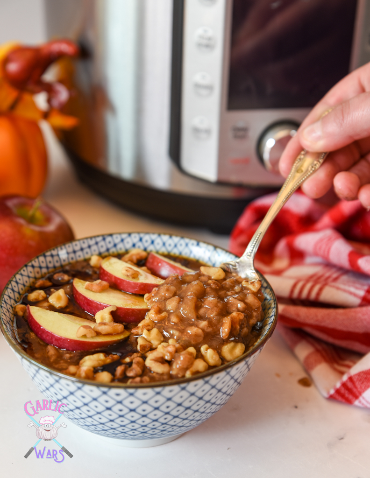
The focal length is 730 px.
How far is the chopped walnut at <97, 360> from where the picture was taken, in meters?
From the lens, the chopped walnut at <97, 360> is about 0.317 meters away.

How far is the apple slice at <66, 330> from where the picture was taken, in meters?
From the lens, the apple slice at <66, 330> is about 0.334 meters away.

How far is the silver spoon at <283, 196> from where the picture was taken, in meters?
From the lens, the silver spoon at <283, 196> is about 0.399 meters away.

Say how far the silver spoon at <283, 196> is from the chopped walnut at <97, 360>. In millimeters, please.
The silver spoon at <283, 196> and the chopped walnut at <97, 360> sit about 145 millimeters from each other.

